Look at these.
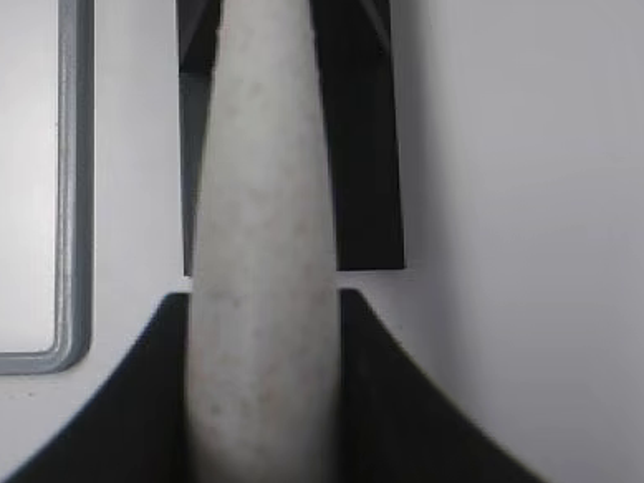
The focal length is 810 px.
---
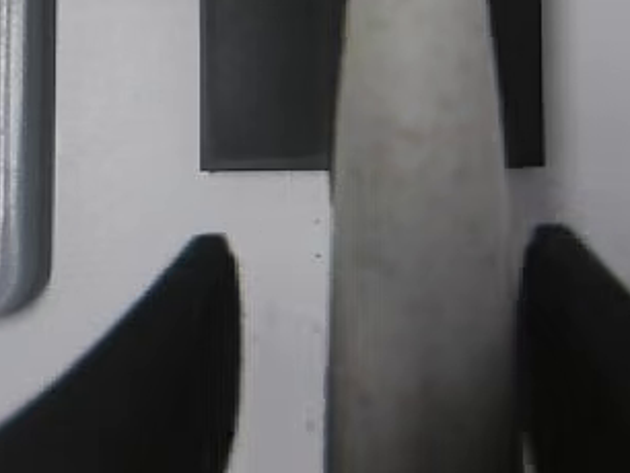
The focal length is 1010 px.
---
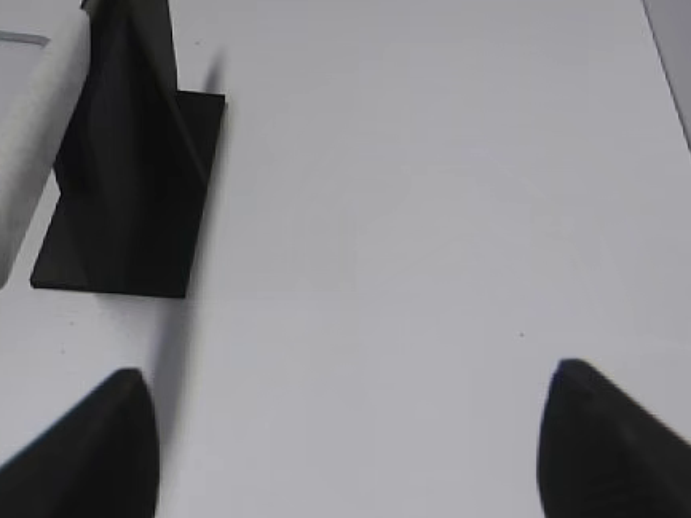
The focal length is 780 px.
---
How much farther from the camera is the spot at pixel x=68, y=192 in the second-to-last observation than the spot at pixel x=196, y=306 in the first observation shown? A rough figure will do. 0.14 m
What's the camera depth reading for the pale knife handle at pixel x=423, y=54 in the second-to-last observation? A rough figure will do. About 0.09 m
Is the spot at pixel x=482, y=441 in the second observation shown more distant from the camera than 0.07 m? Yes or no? Yes
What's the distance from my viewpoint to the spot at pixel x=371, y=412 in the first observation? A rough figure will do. About 0.09 m
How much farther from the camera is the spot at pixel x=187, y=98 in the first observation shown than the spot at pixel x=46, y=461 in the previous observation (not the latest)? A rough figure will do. 0.21 m
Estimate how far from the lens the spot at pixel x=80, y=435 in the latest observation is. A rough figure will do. About 0.09 m
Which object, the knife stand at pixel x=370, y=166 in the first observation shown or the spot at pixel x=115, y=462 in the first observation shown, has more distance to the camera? The knife stand at pixel x=370, y=166 in the first observation shown
